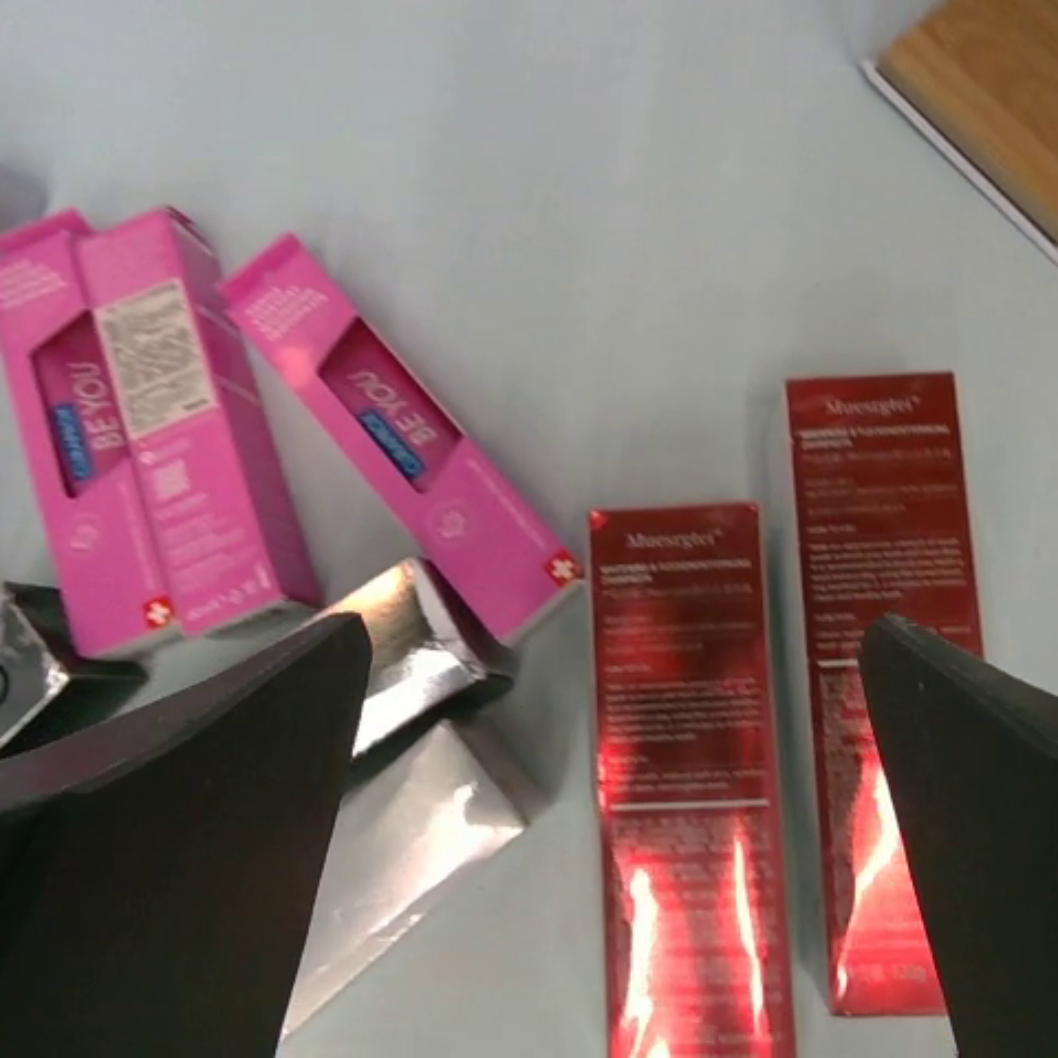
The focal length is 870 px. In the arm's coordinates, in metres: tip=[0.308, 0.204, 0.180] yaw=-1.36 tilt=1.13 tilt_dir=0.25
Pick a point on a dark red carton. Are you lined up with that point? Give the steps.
Dark red carton: pixel (688, 783)
Where the gripper would land if lowered straight down: (656, 680)
Error right in the picture: about 0.009 m
Error up in the picture: about -0.031 m
Picture right, in the arm's axes = (cos(yaw), sin(yaw)) = (cos(-1.36), sin(-1.36)) = (0.209, -0.978)
Picture up, in the arm's axes = (-sin(yaw), cos(yaw)) = (0.978, 0.209)
Move = error right * picture right + error up * picture up = 0.009 * (0.209, -0.978) + (-0.031) * (0.978, 0.209) = (-0.028, -0.015) m
Goal = tip + move = (0.308, 0.204) + (-0.028, -0.015) = (0.280, 0.189) m
Length of the move = sqrt((-0.028)^2 + (-0.015)^2) = 0.032 m
Lined up (within 0.02 m)? 0.032 >= 0.02, so no
